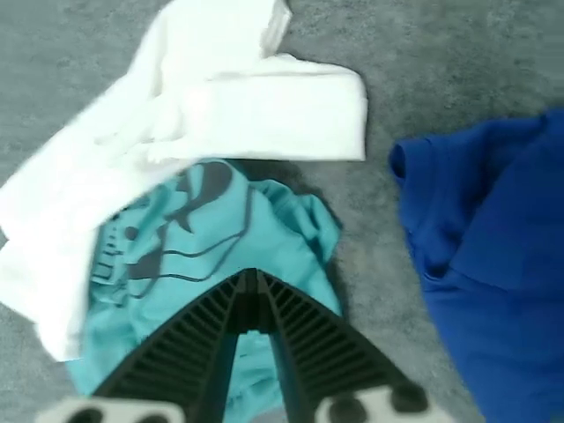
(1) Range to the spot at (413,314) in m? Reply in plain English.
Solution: Maybe 0.262 meters.
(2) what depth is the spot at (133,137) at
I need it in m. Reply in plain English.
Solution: It's about 0.278 meters away.
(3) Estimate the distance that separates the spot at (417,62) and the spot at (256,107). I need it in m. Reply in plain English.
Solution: About 0.114 meters apart.
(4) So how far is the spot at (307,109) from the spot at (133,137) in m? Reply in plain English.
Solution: They're about 0.122 meters apart.
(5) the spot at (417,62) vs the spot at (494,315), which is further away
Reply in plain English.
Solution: The spot at (417,62) is the farther one.
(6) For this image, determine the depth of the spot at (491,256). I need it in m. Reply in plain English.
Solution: Roughly 0.223 meters.
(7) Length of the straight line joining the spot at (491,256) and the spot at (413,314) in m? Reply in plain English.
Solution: Estimated: 0.065 meters.
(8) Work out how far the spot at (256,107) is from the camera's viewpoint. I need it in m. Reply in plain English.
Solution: Its depth is about 0.268 meters.
